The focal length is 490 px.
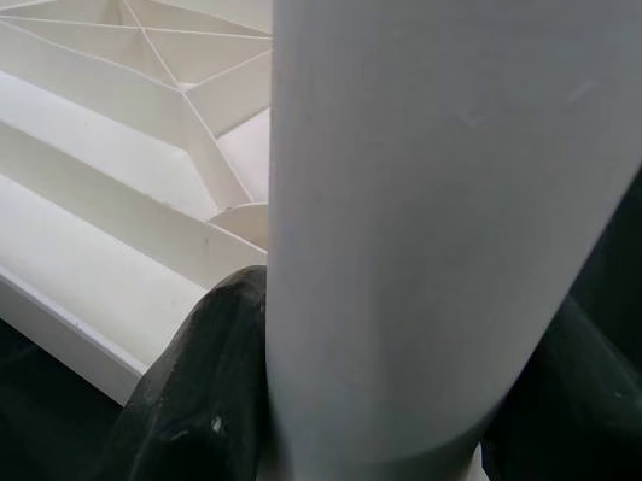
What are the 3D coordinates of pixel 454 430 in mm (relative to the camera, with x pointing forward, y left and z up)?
(60, -16, -24)

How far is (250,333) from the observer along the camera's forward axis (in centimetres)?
6.5

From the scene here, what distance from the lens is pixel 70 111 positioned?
234 millimetres

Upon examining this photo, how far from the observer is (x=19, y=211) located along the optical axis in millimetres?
181

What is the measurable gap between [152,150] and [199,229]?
88 mm

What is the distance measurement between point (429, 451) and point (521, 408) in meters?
0.01

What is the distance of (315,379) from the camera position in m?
0.06

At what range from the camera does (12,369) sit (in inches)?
5.68

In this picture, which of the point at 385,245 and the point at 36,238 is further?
the point at 36,238

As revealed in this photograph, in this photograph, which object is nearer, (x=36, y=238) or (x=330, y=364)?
(x=330, y=364)

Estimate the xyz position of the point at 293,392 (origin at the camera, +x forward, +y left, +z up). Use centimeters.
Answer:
(6.2, 0.3, -1.9)

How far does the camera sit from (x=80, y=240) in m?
0.17

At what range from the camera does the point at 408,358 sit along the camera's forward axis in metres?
0.05

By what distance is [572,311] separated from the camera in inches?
2.50

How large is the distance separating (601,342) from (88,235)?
16.5 cm

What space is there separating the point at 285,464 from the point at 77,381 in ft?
0.33

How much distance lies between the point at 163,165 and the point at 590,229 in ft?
0.63

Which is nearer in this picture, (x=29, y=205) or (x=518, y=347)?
(x=518, y=347)

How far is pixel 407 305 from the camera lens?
0.05m

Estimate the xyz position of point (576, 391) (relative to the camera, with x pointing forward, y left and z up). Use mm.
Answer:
(56, -29, -17)
